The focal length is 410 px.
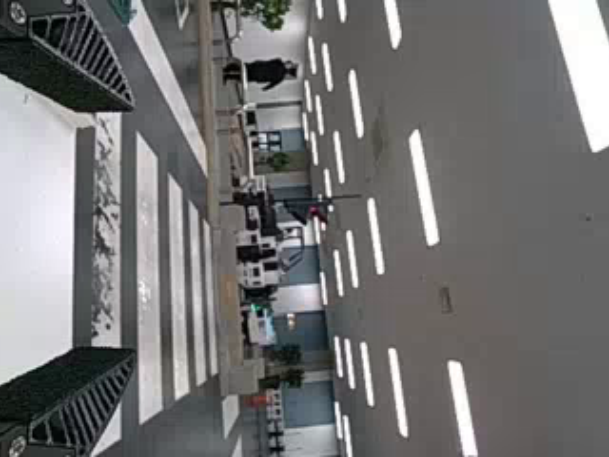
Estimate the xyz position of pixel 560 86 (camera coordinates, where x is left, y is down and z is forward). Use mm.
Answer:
(-1419, -790, 2335)

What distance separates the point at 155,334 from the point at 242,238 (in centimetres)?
604.5

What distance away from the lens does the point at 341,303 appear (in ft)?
35.889

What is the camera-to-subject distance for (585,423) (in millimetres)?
2368

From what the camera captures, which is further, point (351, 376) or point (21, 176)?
point (351, 376)

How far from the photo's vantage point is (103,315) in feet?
7.988

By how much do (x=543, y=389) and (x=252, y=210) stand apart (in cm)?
741.3

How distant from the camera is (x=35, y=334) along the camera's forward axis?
20.76 inches

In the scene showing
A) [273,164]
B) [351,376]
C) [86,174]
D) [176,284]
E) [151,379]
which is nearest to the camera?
[86,174]

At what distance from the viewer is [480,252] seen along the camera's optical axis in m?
3.398

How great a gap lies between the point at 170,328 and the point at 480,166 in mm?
3030

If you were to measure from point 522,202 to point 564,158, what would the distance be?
18.88 inches

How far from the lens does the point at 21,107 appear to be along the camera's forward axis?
0.548 m

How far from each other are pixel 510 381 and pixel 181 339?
2986mm

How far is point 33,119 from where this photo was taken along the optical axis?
0.572m

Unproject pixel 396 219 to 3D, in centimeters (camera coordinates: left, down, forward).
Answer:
(-123.9, -11.7, 565.6)

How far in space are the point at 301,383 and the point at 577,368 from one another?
1207.5 cm

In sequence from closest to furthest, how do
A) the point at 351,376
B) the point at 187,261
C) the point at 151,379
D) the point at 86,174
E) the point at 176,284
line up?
the point at 86,174, the point at 151,379, the point at 176,284, the point at 187,261, the point at 351,376

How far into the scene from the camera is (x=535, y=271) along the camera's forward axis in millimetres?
2697

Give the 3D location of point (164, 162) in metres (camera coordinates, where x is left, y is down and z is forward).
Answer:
(1.413, -0.663, 4.103)

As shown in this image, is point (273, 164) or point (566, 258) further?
point (273, 164)

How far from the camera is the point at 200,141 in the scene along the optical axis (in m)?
6.360
